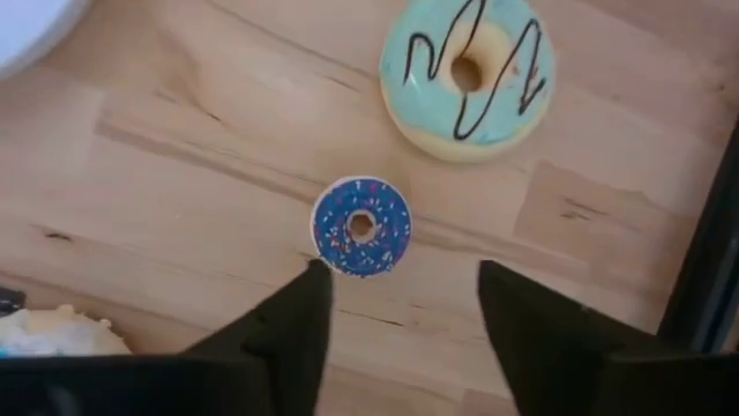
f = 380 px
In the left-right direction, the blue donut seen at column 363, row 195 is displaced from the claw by 1.4 centimeters to the left.
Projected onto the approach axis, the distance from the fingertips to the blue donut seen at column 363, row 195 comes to 6.7 centimeters.
